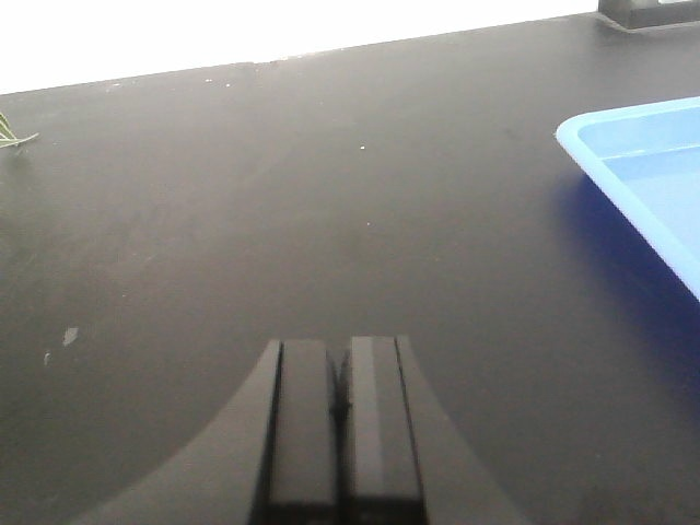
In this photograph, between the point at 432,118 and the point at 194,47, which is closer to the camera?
the point at 432,118

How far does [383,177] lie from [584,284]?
0.589ft

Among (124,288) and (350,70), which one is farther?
(350,70)

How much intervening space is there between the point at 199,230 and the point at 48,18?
47.0 centimetres

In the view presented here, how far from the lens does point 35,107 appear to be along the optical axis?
0.671 meters

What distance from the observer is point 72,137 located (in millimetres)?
584

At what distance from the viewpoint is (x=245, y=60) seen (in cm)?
72.0

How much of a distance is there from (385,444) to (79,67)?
2.546 feet

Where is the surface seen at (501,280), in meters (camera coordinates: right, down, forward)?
(0.095, 0.024, 0.316)

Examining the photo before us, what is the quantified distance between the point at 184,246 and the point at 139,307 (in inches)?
2.48

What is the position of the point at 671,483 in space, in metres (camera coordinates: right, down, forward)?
(0.129, 0.095, 0.210)

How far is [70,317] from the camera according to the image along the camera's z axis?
0.341 meters

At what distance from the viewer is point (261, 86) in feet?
2.089

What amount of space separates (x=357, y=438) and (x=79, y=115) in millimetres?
651

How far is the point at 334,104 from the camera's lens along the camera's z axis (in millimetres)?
568

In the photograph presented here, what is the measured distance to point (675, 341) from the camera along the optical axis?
264 mm

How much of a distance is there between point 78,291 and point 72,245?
2.43 inches

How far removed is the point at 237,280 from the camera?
1.148ft

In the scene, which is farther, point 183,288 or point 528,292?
point 183,288

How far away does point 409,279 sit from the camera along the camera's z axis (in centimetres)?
32.8

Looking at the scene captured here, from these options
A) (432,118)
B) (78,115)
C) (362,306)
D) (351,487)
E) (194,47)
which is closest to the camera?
(351,487)

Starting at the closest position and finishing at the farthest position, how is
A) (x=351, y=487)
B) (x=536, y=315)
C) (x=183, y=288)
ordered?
(x=351, y=487) < (x=536, y=315) < (x=183, y=288)

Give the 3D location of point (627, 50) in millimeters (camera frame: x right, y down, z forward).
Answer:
(310, -202, 583)
